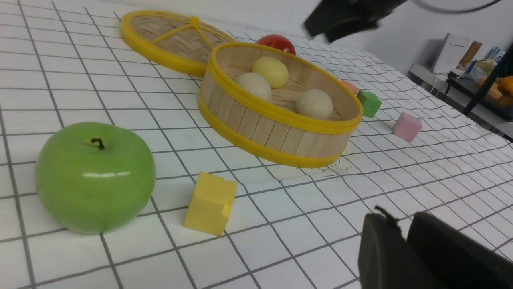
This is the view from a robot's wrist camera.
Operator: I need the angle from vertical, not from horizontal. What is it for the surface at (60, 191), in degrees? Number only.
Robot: 14
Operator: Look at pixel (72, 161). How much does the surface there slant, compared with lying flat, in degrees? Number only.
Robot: 33
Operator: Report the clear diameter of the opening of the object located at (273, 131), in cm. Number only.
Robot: 20.7
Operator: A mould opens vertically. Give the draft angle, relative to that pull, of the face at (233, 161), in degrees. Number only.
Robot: 90
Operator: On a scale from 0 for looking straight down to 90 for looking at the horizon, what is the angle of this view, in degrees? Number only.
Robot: 59
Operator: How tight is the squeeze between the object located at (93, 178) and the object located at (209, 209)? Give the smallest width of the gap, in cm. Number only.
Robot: 3.4
